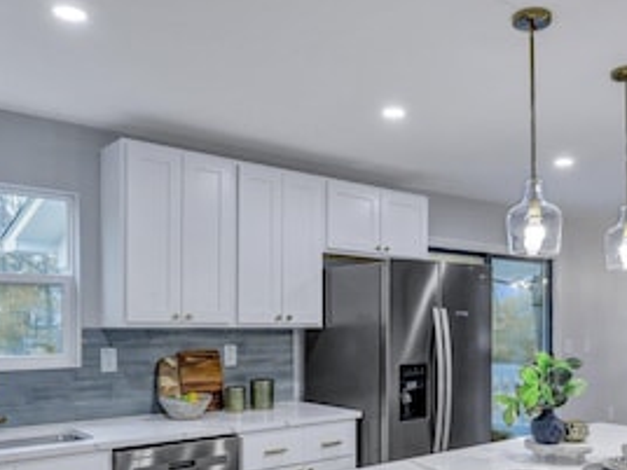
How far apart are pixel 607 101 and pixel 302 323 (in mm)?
1990

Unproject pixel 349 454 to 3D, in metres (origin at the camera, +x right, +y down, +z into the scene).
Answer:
(0.21, 1.24, 3.64)

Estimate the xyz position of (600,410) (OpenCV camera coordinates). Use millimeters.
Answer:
(2851, 1749, 6316)

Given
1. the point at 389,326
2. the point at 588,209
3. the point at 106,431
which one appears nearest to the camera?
the point at 106,431

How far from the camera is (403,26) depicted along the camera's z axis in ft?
7.97

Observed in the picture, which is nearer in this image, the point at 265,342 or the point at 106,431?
the point at 106,431

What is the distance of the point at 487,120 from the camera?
3.42m

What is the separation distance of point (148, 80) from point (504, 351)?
3704 mm

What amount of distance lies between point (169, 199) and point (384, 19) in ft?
5.16

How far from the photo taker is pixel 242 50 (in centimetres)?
266

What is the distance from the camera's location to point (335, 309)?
13.2 ft

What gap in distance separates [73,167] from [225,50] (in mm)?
1290

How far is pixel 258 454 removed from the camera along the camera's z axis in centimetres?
326

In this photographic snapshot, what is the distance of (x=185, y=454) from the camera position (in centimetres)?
302

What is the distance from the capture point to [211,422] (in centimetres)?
338

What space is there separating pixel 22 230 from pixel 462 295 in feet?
8.10

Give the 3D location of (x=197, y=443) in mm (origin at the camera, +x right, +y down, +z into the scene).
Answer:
(-535, 979, 3060)

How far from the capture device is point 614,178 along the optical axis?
460 cm

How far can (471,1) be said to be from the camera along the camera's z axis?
2.23 meters

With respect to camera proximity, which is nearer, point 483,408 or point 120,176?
point 120,176

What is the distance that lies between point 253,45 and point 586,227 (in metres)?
4.70

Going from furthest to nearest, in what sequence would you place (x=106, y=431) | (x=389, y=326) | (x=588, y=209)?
(x=588, y=209) → (x=389, y=326) → (x=106, y=431)

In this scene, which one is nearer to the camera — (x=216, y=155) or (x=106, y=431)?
(x=106, y=431)
